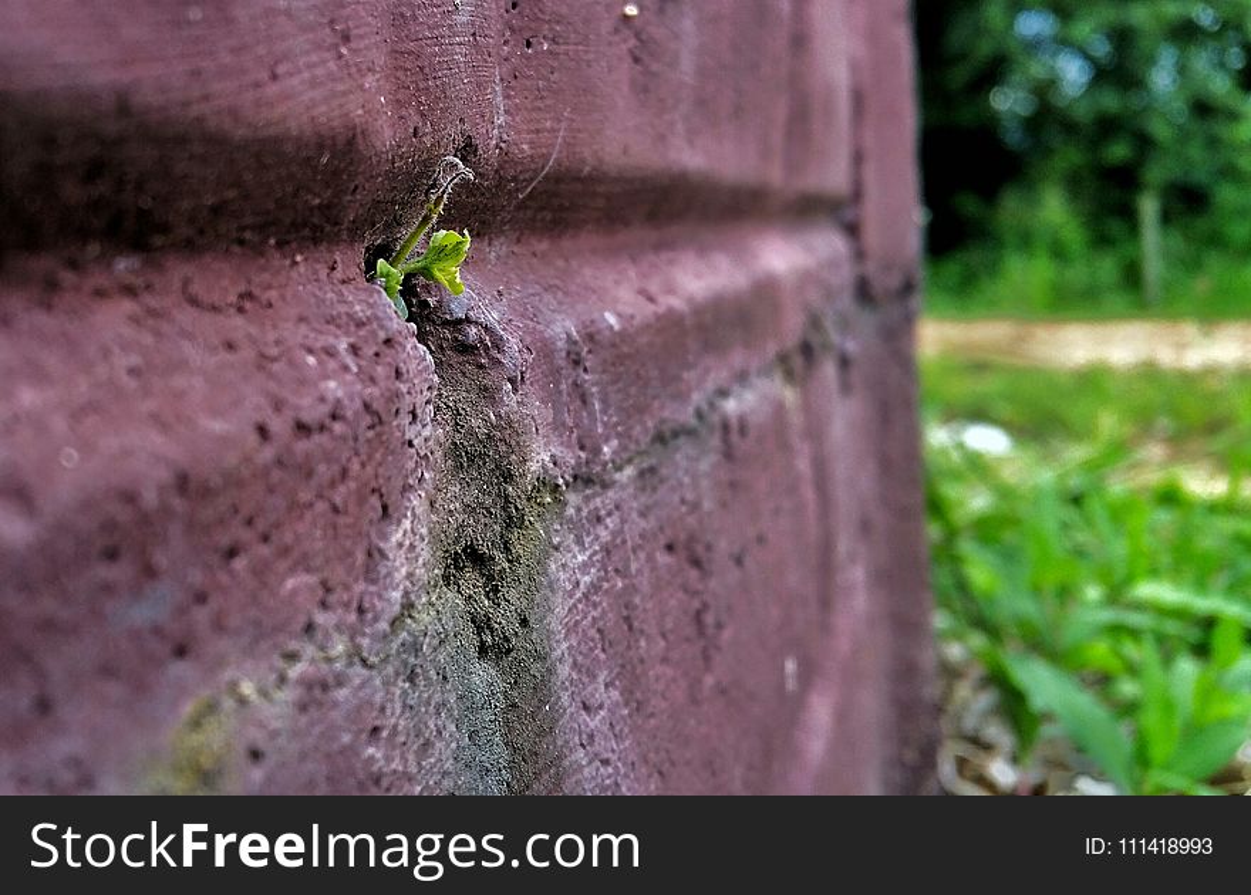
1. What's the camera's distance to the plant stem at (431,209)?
309 millimetres
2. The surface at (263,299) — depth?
272 millimetres
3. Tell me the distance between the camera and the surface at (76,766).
234 millimetres
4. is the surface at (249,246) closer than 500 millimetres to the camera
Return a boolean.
true
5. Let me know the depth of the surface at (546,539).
327 millimetres
